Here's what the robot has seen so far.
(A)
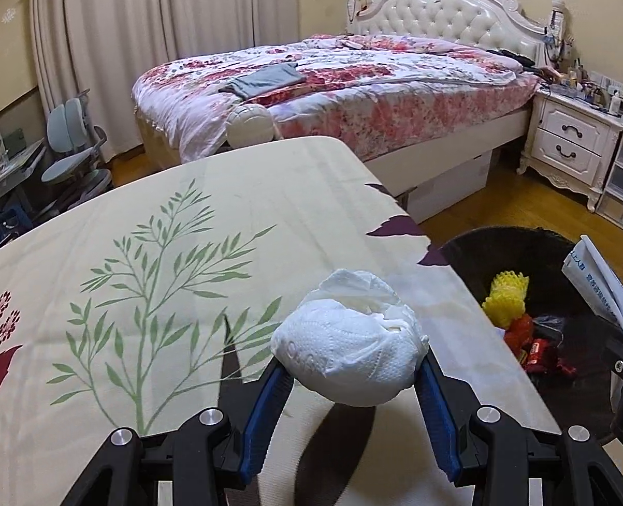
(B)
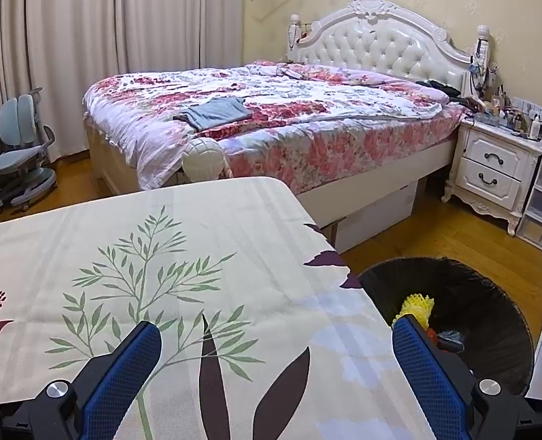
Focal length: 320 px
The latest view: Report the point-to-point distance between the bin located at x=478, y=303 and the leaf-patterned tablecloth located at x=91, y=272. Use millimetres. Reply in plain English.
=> The direct distance between the bin located at x=478, y=303 and the leaf-patterned tablecloth located at x=91, y=272 works out to 516mm.
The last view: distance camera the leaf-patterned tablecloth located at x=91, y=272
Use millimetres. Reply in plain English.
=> In camera coordinates, the leaf-patterned tablecloth located at x=91, y=272 has a depth of 294mm.
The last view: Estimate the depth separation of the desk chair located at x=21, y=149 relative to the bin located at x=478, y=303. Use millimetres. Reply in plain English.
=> The difference in camera distance, the desk chair located at x=21, y=149 minus the bin located at x=478, y=303, is 1465mm.
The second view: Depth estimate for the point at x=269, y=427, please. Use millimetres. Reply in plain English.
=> The z-distance from the camera to the point at x=269, y=427 is 172mm.
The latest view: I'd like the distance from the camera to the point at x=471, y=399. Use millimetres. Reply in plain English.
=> The depth of the point at x=471, y=399 is 62mm.
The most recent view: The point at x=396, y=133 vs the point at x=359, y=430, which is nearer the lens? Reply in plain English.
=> Comparing how far the point at x=396, y=133 and the point at x=359, y=430 are from the camera, the nearer is the point at x=359, y=430.
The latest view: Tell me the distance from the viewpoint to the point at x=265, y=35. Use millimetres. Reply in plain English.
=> From where the picture was taken, the point at x=265, y=35 is about 3066mm away.
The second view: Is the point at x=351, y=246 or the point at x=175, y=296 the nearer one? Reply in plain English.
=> Between the point at x=351, y=246 and the point at x=175, y=296, the lens is nearest to the point at x=175, y=296.
